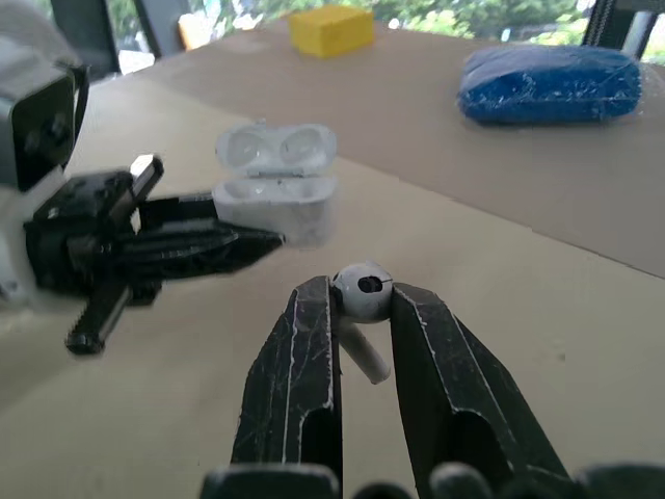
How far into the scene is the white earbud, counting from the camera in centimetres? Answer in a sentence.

It's 10.6 cm away.

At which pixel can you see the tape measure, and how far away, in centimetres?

The camera can't see the tape measure from here.

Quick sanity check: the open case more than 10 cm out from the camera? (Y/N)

Y

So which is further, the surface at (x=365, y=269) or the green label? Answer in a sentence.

I don't see a green label.

